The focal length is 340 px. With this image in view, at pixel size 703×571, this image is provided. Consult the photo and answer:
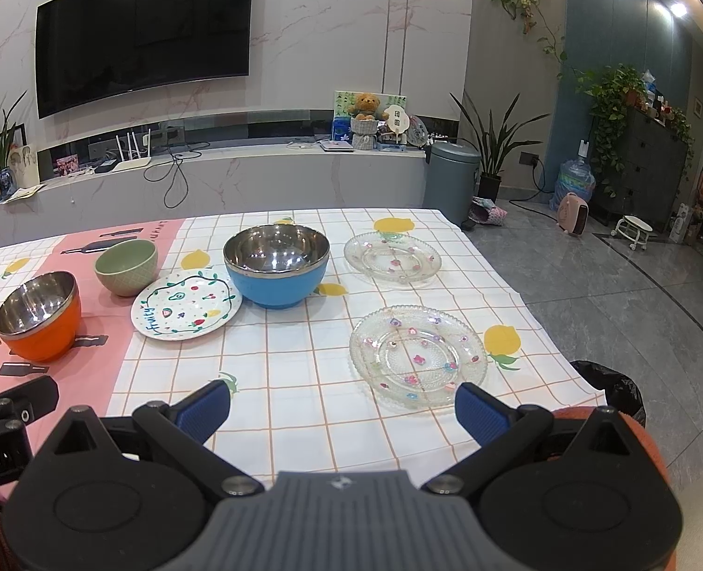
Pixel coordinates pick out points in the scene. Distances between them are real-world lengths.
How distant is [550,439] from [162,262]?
56.0 centimetres

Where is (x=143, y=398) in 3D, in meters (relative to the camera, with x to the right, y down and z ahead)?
(-0.205, 0.110, 0.289)

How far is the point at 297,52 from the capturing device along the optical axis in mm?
1481

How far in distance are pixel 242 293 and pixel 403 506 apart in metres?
0.38

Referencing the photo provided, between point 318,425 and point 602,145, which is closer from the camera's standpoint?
point 318,425

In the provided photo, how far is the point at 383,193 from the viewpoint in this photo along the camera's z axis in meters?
1.75

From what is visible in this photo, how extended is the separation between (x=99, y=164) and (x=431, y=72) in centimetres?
188.6

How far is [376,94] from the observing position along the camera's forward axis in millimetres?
1671

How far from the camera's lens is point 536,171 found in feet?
7.08

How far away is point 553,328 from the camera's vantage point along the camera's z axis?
108.6cm

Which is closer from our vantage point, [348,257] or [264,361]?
[264,361]

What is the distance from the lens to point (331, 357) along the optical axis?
1.198 feet

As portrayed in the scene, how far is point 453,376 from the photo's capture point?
1.148ft

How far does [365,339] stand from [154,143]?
1.74m

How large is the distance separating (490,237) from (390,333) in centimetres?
145.0

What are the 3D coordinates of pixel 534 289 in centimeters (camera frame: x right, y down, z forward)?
(74.0, 1.0, 128.4)

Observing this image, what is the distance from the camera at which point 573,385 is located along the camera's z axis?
34.2 cm

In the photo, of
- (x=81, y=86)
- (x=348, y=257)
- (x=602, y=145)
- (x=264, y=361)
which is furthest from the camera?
(x=602, y=145)

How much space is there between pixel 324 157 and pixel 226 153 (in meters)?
0.49

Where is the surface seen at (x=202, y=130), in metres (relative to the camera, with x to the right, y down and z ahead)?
(-0.787, -0.836, 1.620)

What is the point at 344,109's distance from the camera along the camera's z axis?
1688mm

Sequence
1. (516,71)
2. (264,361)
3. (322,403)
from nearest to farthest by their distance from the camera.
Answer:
(322,403) → (264,361) → (516,71)

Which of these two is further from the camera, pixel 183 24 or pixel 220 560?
pixel 183 24
